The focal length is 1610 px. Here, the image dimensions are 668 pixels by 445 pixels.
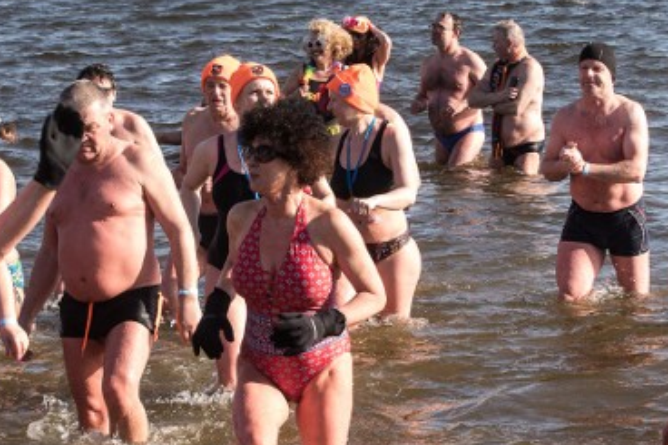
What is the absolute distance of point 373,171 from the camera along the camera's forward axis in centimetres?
873

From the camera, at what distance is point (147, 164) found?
713 centimetres

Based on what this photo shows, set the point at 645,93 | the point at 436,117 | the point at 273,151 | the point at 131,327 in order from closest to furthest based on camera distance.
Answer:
the point at 273,151 → the point at 131,327 → the point at 436,117 → the point at 645,93

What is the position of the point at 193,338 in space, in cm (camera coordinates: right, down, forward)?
(-54, 45, 628)

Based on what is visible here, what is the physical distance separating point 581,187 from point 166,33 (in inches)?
790

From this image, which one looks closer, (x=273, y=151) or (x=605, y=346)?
(x=273, y=151)

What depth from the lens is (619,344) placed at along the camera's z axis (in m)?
9.39

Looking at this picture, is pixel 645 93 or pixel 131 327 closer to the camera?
pixel 131 327

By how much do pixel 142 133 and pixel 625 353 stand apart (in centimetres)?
311

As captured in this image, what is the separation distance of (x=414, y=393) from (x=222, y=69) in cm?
202

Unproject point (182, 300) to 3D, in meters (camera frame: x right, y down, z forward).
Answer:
(-0.66, 0.34, 7.05)

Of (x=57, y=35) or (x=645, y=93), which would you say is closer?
(x=645, y=93)

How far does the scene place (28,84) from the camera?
2242 centimetres

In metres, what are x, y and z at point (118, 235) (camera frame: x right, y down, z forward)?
(-0.94, 0.05, 7.08)

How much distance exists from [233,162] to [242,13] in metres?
23.9

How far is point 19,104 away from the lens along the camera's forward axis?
2046 centimetres

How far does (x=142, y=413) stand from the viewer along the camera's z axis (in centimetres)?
747

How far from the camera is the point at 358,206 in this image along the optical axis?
8.42 m

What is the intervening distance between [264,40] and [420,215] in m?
14.3

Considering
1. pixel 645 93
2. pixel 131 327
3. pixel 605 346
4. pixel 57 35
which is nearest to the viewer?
pixel 131 327

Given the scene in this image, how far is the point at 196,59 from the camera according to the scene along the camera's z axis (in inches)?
968

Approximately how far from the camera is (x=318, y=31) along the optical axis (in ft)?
31.2

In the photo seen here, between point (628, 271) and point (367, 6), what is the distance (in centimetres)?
2406
